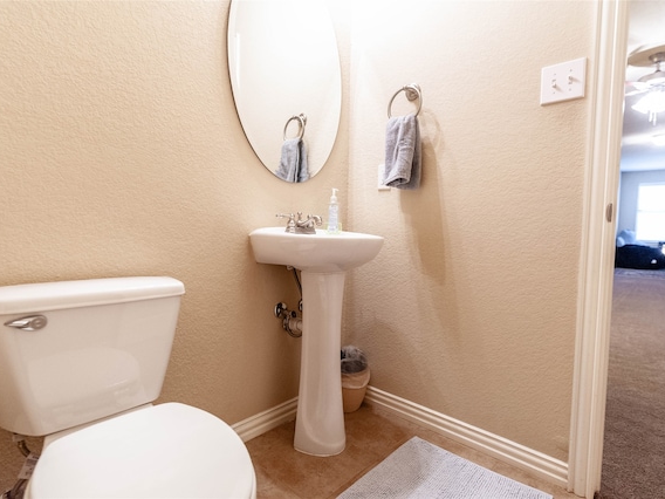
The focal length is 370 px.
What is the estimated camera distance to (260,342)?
4.66 ft

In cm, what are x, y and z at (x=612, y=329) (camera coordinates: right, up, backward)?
(218, -62, -281)

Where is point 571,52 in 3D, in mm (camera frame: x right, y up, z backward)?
(726, 598, -1099)

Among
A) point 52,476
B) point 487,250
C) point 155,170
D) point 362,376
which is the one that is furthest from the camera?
point 362,376

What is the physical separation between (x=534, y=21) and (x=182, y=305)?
1449 millimetres

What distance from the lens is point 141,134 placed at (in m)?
1.07

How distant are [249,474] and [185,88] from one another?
1.08m

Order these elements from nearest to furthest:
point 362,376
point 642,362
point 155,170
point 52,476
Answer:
point 52,476 < point 155,170 < point 362,376 < point 642,362

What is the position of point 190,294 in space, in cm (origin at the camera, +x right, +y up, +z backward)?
(-46, -15, -120)

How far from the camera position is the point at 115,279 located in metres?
0.98

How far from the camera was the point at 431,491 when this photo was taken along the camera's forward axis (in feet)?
3.71

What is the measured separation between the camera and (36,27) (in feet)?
2.93

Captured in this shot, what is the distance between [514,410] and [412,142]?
1.03 meters

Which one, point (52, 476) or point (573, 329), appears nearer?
point (52, 476)

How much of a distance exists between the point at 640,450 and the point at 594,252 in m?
0.84

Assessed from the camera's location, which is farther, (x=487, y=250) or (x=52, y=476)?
(x=487, y=250)

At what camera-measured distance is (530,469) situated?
1216 millimetres

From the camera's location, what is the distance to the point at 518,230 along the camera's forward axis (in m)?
1.23

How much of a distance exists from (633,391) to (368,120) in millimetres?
1836

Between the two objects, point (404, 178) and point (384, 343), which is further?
point (384, 343)

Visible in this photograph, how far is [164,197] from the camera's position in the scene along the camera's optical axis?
1.13m

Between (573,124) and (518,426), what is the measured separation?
1.01 meters

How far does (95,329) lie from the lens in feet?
2.72
